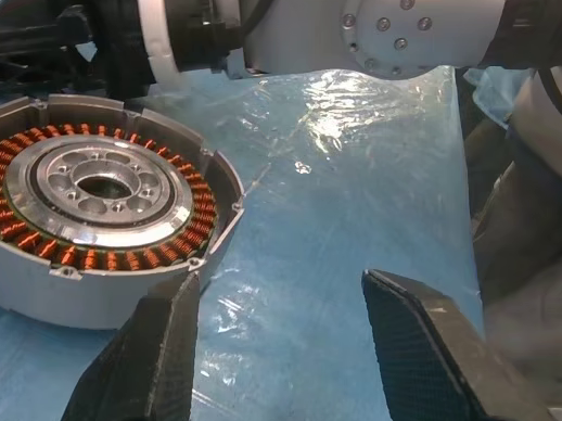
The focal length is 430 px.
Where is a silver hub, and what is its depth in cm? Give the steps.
Location: (98, 191)
Edges: (6, 182), (192, 200)
Span in the image = sqrt((192 - 6)^2 + (200 - 182)^2) = 187 px
Real span: about 5.7 cm
Distance = focal length * real span / span in the image = 430 * 5.7 / 187 = 13.1 cm
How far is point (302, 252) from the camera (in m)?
0.194
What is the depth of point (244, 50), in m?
0.193
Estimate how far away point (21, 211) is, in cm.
11.9
